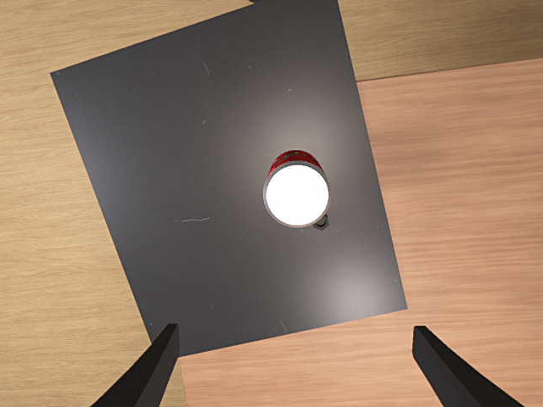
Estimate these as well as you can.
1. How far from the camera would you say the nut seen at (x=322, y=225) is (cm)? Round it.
Around 50 cm.
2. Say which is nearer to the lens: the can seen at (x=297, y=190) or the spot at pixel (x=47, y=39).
It looks like the can seen at (x=297, y=190) is nearer.
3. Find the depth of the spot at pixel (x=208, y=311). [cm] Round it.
About 54 cm from the camera.
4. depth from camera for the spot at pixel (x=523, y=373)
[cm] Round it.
54 cm.
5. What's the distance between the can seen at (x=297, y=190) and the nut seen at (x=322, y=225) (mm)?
Straight line: 138 mm.
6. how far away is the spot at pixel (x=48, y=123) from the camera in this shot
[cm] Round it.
About 123 cm.
